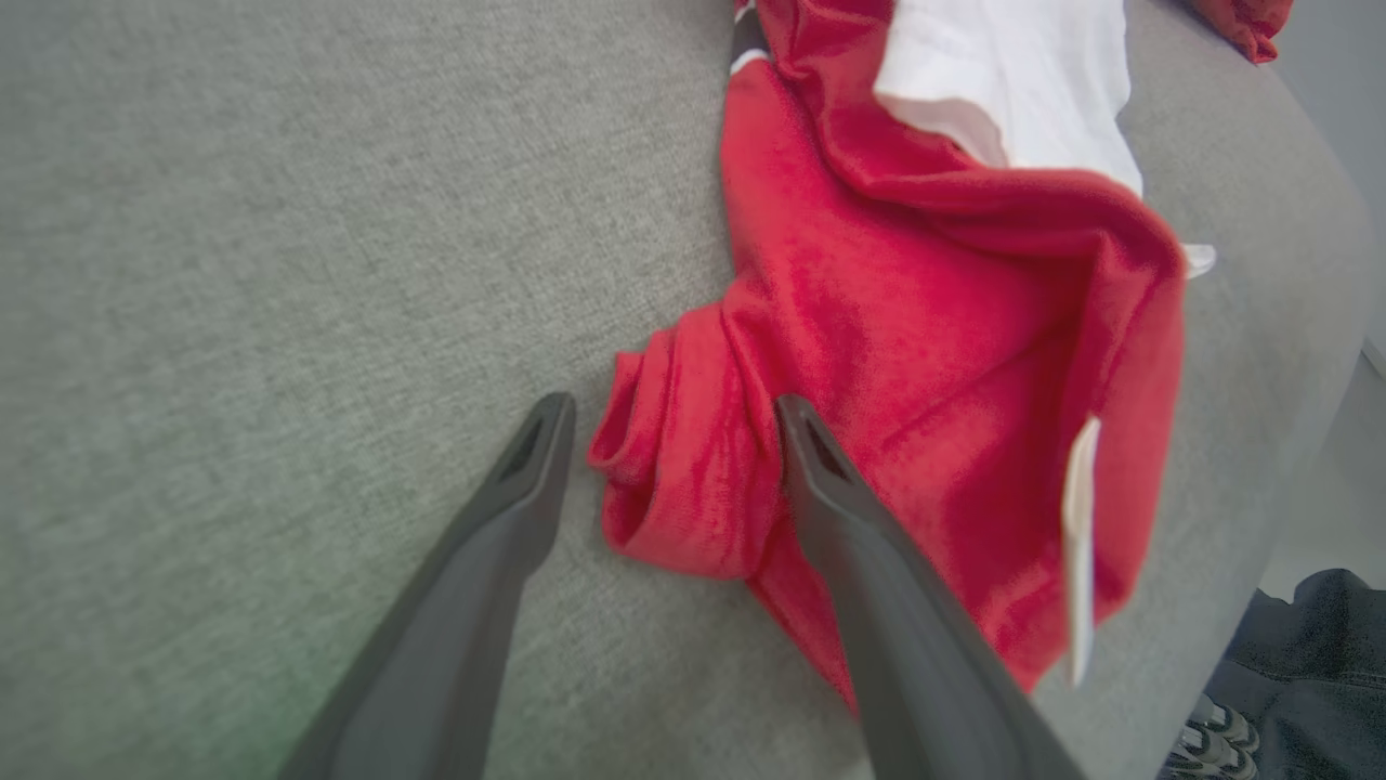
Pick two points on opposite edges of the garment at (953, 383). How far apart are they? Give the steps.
Real size ~ 8.5 cm
Endpoints: (722, 299), (1163, 459)
Size in the image = sqrt((1163 - 722)**2 + (459 - 299)**2) = 469 px
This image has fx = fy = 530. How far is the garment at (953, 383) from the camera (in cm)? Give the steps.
Depth = focal length * real size / size in the image = 530 * 8.5 / 469 = 9.6 cm
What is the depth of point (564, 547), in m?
0.092
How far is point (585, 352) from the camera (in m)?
0.101
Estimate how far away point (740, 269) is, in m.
0.115
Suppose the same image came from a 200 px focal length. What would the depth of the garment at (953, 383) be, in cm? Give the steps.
Depth = focal length * real size / size in the image = 200 * 8.5 / 469 = 3.6 cm
